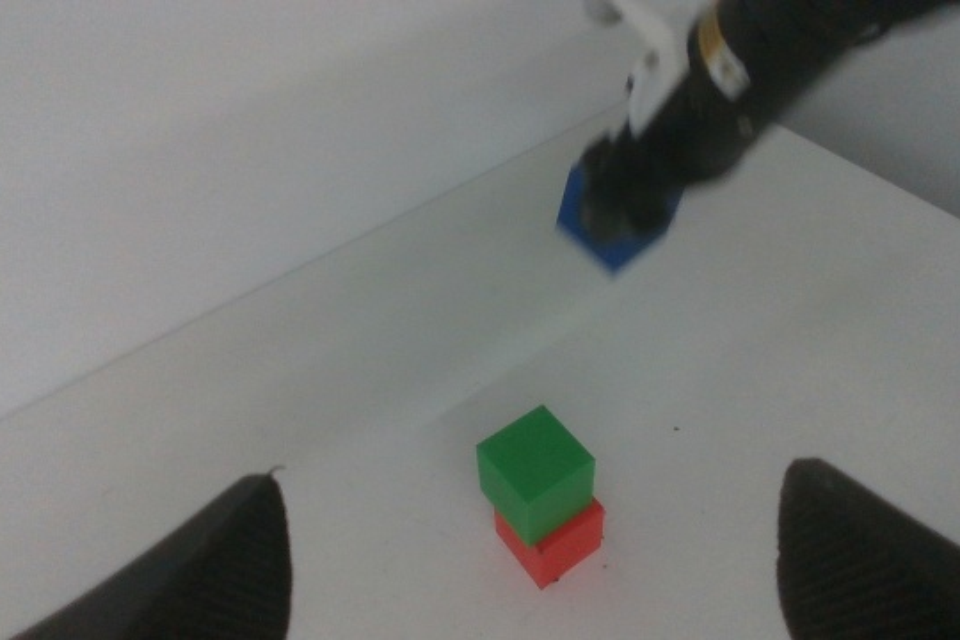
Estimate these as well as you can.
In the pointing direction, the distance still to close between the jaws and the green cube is 0.290 metres.
